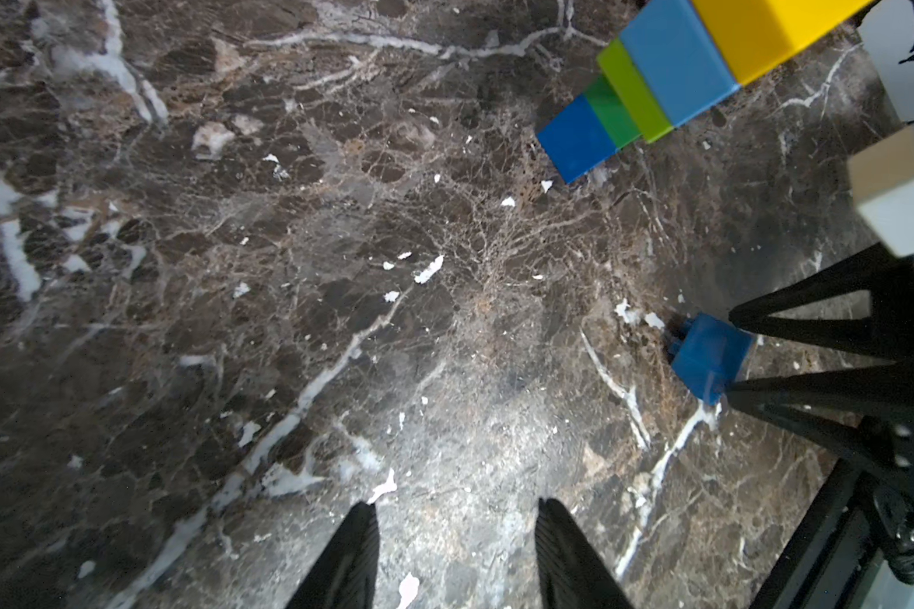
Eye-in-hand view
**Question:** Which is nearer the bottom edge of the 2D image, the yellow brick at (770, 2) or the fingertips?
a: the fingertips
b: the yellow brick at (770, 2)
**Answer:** a

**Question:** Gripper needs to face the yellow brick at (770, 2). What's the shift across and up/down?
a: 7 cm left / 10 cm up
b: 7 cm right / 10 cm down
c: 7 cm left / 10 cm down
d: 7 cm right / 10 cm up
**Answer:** d

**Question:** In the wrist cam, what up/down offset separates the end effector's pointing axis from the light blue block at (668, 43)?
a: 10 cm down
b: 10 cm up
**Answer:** b

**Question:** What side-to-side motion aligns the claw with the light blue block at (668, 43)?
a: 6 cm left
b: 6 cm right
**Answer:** b

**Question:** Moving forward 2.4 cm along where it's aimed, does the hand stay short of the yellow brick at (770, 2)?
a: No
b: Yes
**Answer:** b

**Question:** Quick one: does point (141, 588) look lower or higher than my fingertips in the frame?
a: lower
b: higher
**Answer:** a

